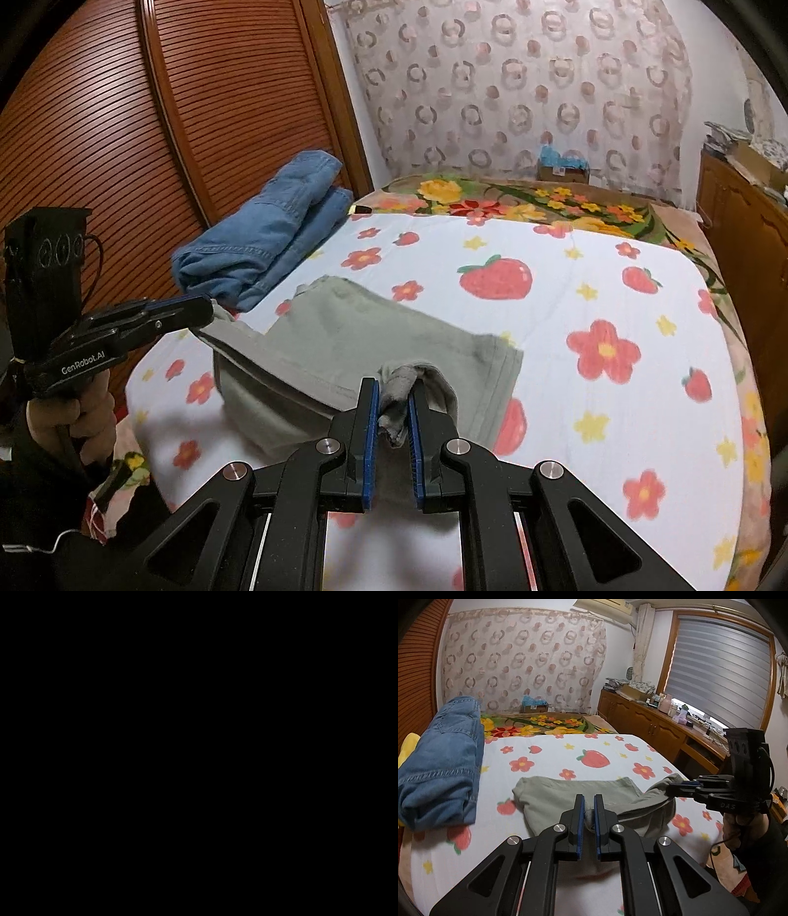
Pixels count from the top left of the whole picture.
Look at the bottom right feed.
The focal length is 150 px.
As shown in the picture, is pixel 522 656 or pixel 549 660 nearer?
pixel 522 656

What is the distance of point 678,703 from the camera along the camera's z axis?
154.2 centimetres

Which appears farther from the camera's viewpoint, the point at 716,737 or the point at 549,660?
the point at 549,660

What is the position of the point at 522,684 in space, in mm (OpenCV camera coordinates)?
(-836, -969, 1567)

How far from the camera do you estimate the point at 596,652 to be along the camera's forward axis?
1688mm

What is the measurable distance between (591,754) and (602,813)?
0.290 metres

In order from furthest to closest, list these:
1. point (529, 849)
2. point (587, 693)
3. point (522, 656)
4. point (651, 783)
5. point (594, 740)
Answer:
point (587, 693)
point (522, 656)
point (594, 740)
point (651, 783)
point (529, 849)

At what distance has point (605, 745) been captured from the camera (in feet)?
1.440

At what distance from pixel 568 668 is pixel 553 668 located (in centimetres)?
19.2

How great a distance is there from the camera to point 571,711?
6.706 ft

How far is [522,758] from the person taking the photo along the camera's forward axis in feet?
1.013

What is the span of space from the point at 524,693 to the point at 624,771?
71.58 inches

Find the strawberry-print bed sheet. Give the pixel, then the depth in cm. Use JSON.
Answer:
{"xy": [549, 755], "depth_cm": 34.0}

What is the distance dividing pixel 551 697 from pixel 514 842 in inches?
80.33

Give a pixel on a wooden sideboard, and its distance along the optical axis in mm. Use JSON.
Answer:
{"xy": [654, 721], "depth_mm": 1430}

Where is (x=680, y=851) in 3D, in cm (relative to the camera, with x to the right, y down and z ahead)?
(4.5, 4.3, 5.4)

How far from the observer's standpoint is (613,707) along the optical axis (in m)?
1.933

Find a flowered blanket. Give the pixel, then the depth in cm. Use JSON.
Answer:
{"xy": [534, 726], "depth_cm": 105.0}

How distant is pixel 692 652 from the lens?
3.705ft

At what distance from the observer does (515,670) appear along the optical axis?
4.665 ft
